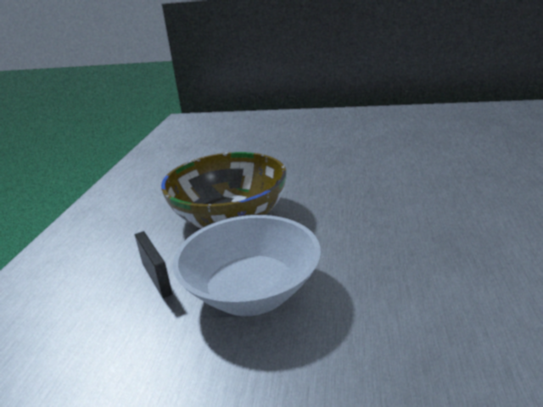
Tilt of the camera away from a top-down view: 62 deg
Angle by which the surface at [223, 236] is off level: 57 deg
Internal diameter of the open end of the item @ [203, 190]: 4 inches
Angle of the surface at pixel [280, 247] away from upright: 37 deg
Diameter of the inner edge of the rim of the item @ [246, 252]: 4 inches
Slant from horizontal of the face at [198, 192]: 50 deg
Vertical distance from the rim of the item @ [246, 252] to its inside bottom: 1 inch
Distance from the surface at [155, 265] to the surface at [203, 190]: 6 inches
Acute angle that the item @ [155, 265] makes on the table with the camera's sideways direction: 60 deg
